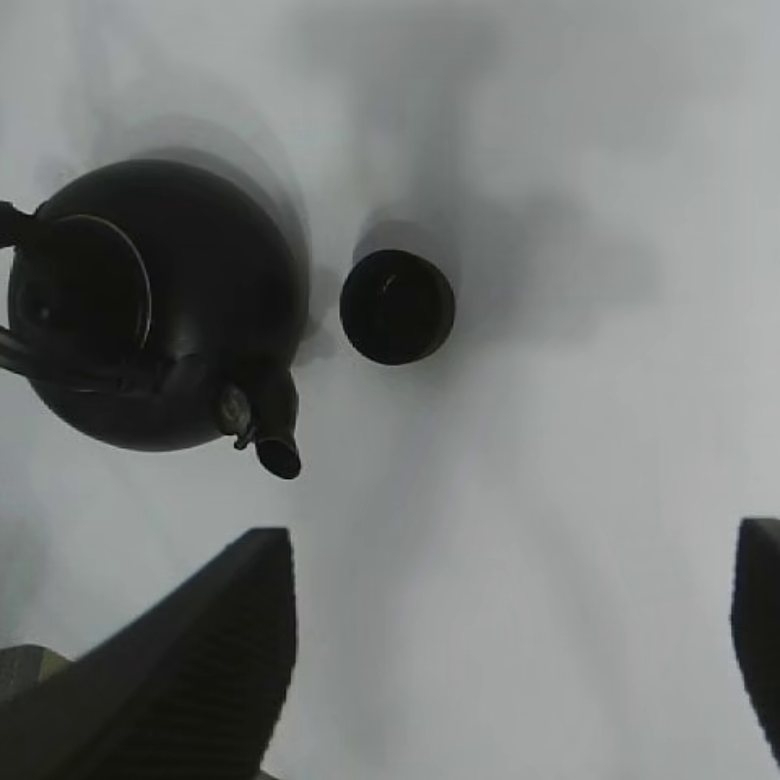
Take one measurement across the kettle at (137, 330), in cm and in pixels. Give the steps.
Real span ≈ 13.3 cm
Edge pixels: (131, 447), (146, 160)
Span in the image = sqrt((146 - 131)^2 + (447 - 160)^2) = 287 px
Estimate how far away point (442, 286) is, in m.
0.374
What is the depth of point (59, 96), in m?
0.464
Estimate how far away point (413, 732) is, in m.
0.396
